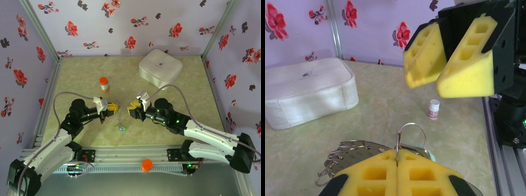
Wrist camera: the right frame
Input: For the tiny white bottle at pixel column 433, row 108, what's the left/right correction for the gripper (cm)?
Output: That's 9.6 centimetres to the right.
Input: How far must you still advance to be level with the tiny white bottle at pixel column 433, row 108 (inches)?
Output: 11.9 inches from the fingertips.
